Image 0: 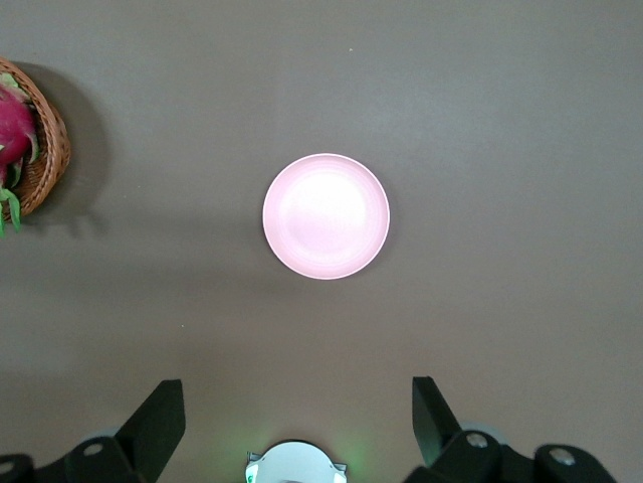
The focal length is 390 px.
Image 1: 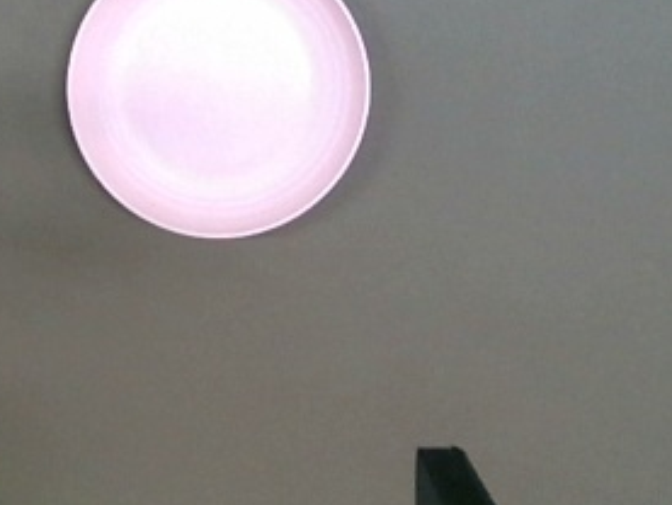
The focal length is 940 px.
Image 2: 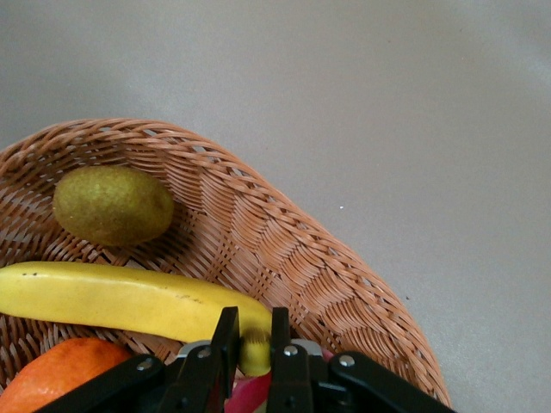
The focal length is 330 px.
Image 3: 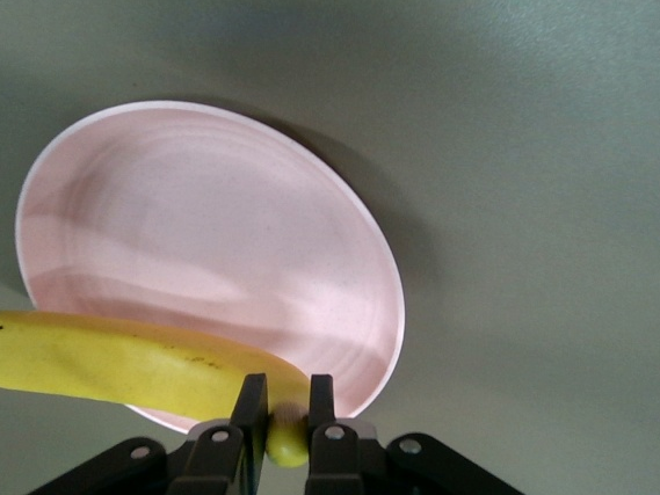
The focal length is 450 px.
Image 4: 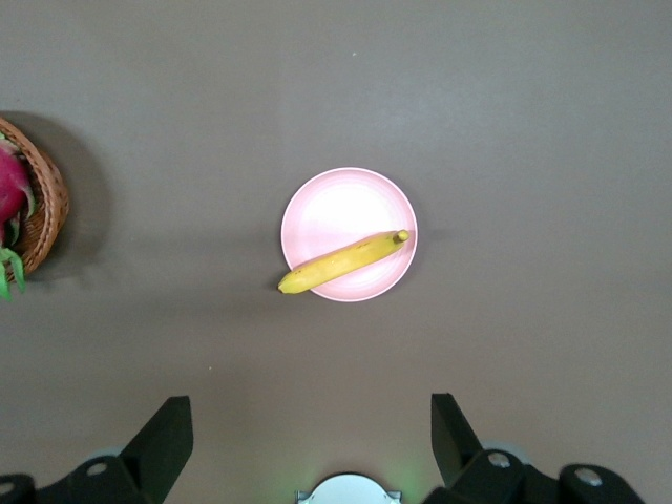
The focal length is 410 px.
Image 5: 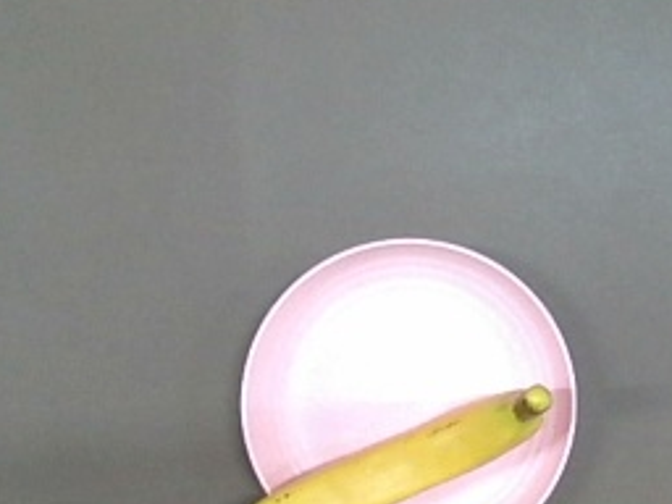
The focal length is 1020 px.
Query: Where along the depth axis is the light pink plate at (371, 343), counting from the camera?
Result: about 60.3 centimetres
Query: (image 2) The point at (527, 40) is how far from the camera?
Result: about 27.3 centimetres
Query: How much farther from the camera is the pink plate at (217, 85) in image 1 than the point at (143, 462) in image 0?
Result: 49.1 centimetres
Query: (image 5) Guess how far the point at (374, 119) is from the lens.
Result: about 61.2 centimetres
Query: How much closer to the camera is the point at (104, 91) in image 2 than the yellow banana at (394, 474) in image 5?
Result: 28.6 centimetres
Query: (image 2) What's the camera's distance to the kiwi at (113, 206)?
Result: about 19.2 centimetres
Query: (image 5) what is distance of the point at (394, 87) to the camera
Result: about 61.1 centimetres
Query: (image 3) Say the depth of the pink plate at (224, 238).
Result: about 21.4 centimetres
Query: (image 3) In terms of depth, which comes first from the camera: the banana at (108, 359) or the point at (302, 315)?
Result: the banana at (108, 359)
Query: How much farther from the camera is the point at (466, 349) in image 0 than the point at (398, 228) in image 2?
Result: 40.4 centimetres
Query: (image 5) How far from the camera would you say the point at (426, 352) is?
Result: about 60.0 centimetres
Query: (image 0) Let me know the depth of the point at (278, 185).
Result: about 59.8 centimetres
